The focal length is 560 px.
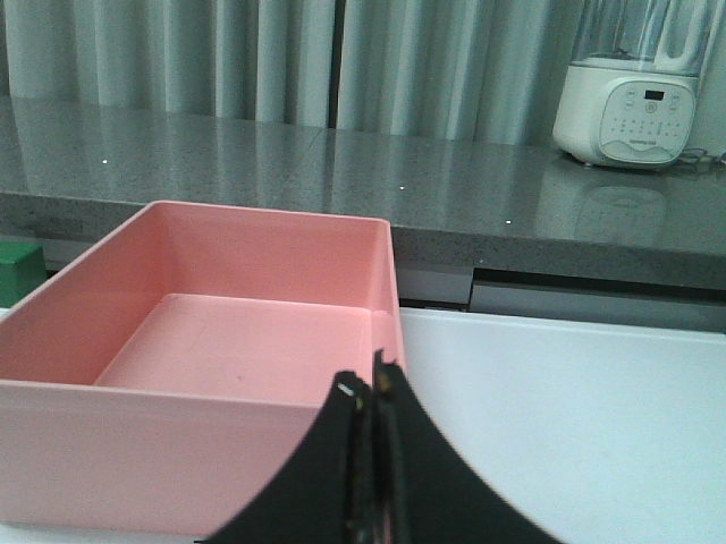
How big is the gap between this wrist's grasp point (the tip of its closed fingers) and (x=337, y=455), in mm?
37

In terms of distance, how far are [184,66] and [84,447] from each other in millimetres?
987

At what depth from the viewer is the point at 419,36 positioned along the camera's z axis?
42.86 inches

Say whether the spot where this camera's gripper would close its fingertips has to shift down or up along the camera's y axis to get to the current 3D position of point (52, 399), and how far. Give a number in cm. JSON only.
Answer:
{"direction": "down", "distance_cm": 3.7}

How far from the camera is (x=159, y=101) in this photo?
116.8 cm

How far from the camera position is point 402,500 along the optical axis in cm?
6.9

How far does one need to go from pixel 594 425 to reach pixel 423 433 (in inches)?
16.30

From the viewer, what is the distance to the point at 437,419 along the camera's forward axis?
0.434m

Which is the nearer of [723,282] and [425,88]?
[723,282]

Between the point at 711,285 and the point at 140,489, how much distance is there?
22.64 inches

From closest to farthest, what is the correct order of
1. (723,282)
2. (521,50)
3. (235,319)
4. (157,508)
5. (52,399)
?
(52,399) → (157,508) → (235,319) → (723,282) → (521,50)

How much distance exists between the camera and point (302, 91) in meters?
1.147

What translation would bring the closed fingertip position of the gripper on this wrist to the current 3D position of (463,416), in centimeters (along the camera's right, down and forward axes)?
(7.9, 9.2, 32.4)

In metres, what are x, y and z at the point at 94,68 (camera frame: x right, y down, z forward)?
(-0.540, -0.388, 1.148)

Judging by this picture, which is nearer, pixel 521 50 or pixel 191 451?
pixel 191 451

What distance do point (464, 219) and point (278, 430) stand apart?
0.396m

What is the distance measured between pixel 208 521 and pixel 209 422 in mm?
71

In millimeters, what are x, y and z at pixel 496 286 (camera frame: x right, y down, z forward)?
(149, 30, 610)

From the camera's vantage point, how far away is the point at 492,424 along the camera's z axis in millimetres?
435

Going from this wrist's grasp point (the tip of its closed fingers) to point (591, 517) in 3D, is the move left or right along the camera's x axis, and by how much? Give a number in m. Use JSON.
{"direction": "right", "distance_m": 0.144}

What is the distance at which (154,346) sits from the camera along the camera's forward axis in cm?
49.0

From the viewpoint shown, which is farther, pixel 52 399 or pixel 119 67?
pixel 119 67

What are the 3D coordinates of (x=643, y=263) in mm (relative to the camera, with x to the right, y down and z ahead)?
(295, 5, 585)

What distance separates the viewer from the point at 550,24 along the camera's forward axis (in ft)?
3.593

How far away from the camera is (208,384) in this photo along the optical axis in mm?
445

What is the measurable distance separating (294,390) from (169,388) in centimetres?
9.6

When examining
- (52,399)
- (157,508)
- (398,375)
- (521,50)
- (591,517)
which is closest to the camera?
(398,375)
